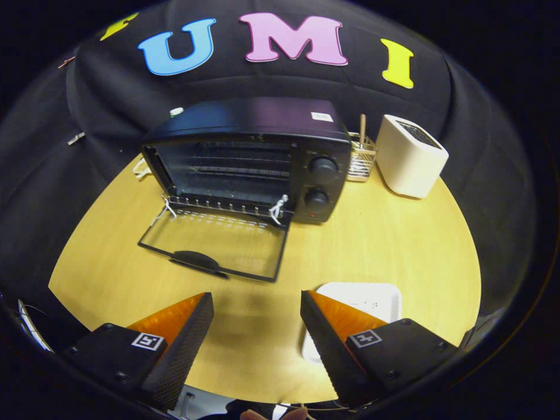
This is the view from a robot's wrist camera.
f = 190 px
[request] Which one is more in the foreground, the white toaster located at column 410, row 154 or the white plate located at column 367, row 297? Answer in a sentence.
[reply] Between the white toaster located at column 410, row 154 and the white plate located at column 367, row 297, the one that comes first in depth is the white plate.
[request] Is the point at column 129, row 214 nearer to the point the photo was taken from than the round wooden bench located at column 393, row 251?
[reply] no
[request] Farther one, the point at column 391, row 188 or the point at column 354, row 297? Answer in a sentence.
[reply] Of the point at column 391, row 188 and the point at column 354, row 297, the one farther from the camera is the point at column 391, row 188.
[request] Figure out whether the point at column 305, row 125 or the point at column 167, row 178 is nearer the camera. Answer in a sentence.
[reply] Depth-wise, of the point at column 167, row 178 and the point at column 305, row 125, the nearer is the point at column 305, row 125.
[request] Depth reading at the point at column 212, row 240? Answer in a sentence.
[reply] Seen from the camera, the point at column 212, row 240 lies at a depth of 33.6 cm.
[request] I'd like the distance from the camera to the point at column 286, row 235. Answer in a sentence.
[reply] The camera is separated from the point at column 286, row 235 by 31.4 cm.
